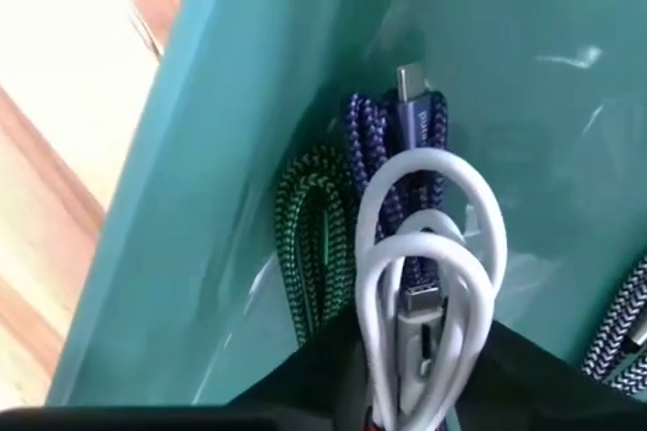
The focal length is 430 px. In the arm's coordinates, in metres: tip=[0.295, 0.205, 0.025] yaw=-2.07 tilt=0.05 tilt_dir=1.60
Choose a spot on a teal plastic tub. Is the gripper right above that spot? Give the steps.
Teal plastic tub: at (616, 95)
Where the gripper would land: (409, 313)
Offset right in the image ≈ 0.055 m
Offset up in the image ≈ 0.051 m
Image right, in the arm's axes = (cos(yaw), sin(yaw)) = (cos(-2.07), sin(-2.07)) = (-0.479, -0.878)
Image up, in the arm's axes = (-sin(yaw), cos(yaw)) = (0.878, -0.479)
Move = offset right × image right + offset up × image up = 0.055 × (-0.479, -0.878) + 0.051 × (0.878, -0.479) = (0.018, -0.073) m
Target = tip + move = (0.295, 0.205) + (0.018, -0.073) = (0.313, 0.132) m
Length of the move = √(0.018² + (-0.073)²) = 0.075 m
Lined up (within 0.02 m)? 0.075 ≥ 0.02, so no
